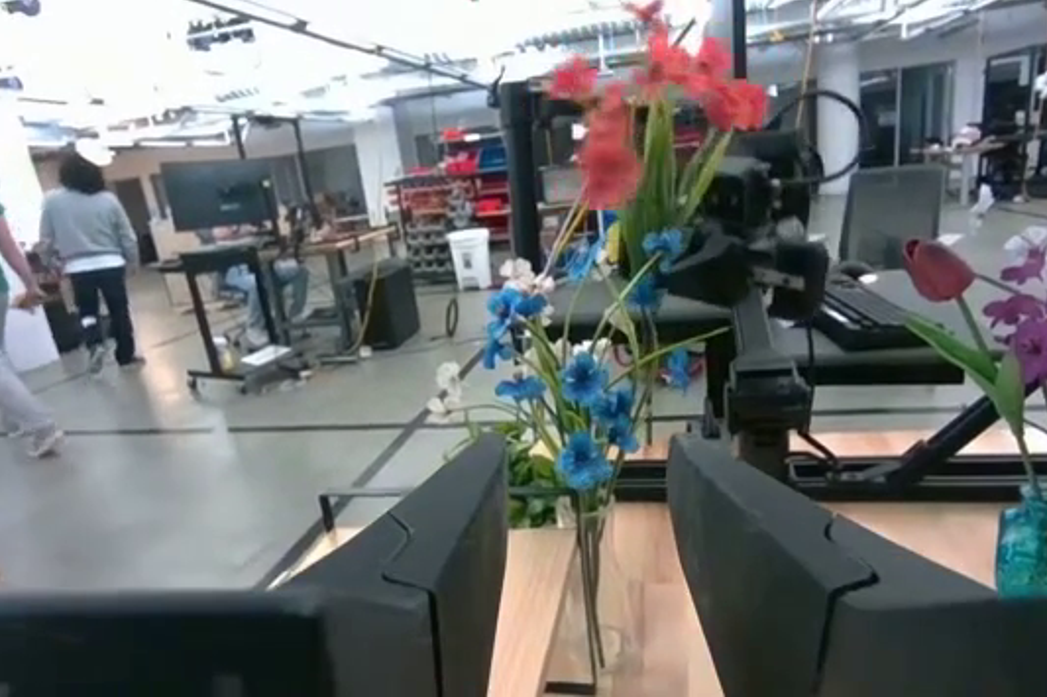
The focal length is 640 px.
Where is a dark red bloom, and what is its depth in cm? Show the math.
Pixel: (943, 275)
Opposite edges: (906, 245), (962, 295)
Apparent size = sqrt((962 - 906)**2 + (295 - 245)**2) = 75 px
Real size ~ 4.7 cm
Distance from the camera = focal length * real size / apparent size = 640 * 4.7 / 75 = 40.1 cm
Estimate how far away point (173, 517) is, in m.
2.62
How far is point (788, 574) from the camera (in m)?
0.07
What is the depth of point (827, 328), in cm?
106.0
